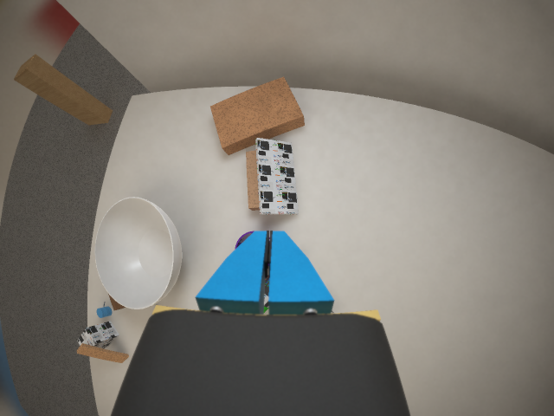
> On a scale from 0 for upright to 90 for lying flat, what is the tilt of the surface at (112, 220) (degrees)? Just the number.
13
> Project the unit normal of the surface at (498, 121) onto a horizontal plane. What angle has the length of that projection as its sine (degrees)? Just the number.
90
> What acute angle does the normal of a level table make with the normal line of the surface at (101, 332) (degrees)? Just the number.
90
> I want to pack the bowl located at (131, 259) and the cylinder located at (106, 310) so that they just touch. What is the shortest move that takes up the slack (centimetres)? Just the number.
13.8
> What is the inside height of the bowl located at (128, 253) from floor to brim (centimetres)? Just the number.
9.8
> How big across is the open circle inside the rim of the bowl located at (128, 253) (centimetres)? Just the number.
22.4
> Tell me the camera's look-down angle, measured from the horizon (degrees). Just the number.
77
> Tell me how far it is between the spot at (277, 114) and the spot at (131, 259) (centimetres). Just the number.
47.8
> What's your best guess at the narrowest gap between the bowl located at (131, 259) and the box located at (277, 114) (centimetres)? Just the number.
17.6
